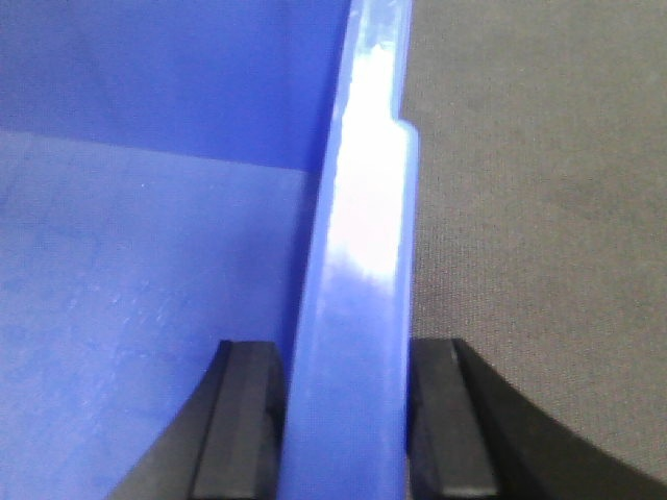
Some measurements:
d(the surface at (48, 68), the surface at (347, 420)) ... 26.4 centimeters
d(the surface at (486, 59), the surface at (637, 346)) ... 24.6 centimeters
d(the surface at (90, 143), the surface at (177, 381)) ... 17.0 centimeters
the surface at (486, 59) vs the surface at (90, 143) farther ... The surface at (486, 59)
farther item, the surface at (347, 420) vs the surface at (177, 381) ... The surface at (177, 381)
